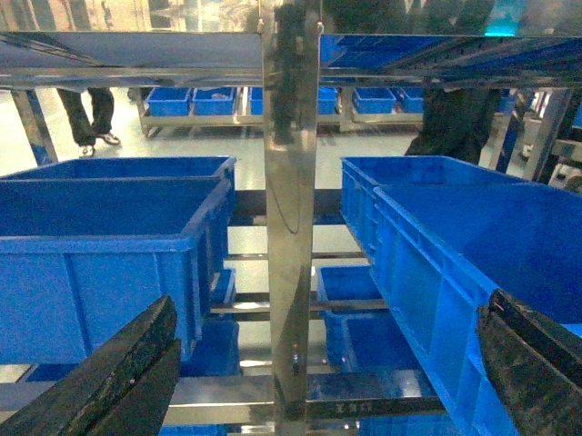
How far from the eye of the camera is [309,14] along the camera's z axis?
227 millimetres

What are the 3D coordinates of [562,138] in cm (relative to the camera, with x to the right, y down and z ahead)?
(72.3, -24.6, 100.8)

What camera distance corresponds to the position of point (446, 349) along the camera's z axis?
0.399 metres

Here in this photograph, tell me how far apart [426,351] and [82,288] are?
41.7cm

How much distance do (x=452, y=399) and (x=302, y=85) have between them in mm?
351

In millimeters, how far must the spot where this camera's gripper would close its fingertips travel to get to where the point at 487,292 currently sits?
261

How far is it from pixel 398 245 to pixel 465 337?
19.2 cm

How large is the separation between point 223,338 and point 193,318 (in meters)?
0.498

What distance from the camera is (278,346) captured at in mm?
375

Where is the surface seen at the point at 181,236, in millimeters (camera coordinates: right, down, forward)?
(-132, 10, 411)

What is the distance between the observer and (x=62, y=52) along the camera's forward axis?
14.62 inches

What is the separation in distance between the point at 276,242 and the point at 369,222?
476mm

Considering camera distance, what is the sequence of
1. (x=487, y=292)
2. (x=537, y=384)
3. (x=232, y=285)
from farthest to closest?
(x=232, y=285) → (x=487, y=292) → (x=537, y=384)

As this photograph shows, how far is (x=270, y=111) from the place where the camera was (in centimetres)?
25.4

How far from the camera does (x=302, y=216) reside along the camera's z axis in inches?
11.69

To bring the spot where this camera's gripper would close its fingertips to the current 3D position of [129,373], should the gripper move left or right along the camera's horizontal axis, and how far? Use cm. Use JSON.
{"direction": "left", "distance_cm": 4.6}

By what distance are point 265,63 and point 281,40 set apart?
17 mm

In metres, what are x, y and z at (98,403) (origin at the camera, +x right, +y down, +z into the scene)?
(-0.039, 0.034, 0.071)

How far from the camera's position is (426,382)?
45.7 centimetres

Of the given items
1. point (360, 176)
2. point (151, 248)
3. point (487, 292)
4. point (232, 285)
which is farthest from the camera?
point (232, 285)

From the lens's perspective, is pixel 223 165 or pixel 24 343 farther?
pixel 223 165

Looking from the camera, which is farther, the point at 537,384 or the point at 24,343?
the point at 24,343

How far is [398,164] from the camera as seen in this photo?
1.115 meters

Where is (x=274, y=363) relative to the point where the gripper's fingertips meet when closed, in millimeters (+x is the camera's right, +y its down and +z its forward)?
(-36, 122, 288)

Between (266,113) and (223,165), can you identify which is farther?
(223,165)

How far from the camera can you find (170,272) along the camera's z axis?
422 millimetres

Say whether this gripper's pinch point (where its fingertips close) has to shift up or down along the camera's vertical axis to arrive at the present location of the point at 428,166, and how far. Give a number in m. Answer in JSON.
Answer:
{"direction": "up", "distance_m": 0.208}
